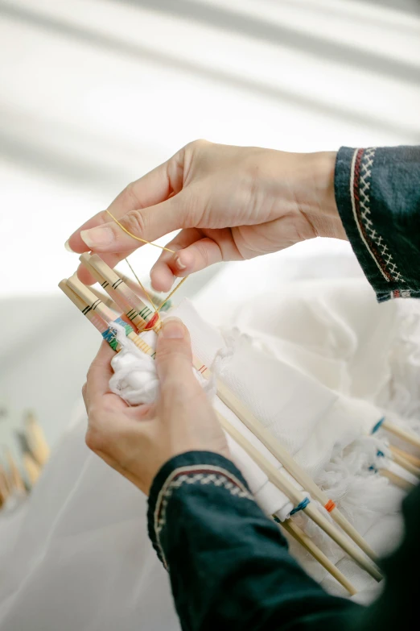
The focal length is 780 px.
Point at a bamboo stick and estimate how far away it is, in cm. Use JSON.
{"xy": [247, 415], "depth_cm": 48.4}
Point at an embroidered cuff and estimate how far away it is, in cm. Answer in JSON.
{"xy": [376, 216], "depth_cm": 49.4}
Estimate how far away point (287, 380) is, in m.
0.510
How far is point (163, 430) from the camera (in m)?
0.424
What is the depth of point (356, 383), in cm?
58.9
